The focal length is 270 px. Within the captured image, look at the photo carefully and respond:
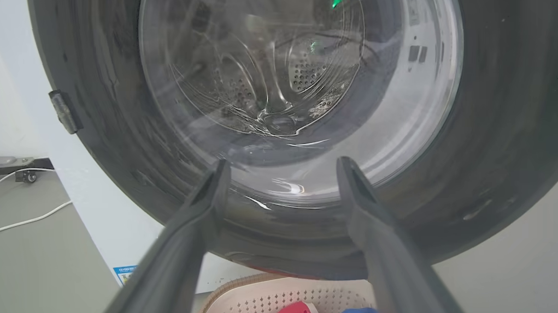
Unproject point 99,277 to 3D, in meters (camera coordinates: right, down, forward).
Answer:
(-0.409, 0.277, 0.629)

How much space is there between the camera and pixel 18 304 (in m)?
0.581

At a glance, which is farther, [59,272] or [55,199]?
[55,199]

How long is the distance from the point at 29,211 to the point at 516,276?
1.322 metres

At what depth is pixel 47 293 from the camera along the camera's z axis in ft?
1.973

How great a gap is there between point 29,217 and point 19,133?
0.994 ft

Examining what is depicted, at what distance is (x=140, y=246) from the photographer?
45.8 centimetres

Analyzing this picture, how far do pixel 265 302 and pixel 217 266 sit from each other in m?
0.109

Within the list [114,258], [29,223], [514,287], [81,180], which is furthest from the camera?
[29,223]

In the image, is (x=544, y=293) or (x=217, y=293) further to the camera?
(x=544, y=293)

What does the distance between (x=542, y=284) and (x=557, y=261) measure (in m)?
0.102

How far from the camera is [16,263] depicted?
669mm

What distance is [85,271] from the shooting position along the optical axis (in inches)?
25.44

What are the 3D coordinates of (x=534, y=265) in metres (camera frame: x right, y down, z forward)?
(0.618, 0.267, 0.593)

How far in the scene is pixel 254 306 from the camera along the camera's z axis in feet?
1.538

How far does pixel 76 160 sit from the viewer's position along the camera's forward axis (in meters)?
0.359

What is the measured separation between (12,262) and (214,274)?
555mm

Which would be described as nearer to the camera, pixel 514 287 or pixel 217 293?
pixel 217 293

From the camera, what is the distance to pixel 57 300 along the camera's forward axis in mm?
587

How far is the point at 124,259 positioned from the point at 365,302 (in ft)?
1.358

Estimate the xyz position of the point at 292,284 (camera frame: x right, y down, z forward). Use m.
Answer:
(0.023, 0.219, 0.461)

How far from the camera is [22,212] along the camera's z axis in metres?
0.817

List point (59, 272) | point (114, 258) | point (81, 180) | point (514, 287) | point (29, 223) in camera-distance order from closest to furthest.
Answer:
point (81, 180) → point (114, 258) → point (514, 287) → point (59, 272) → point (29, 223)
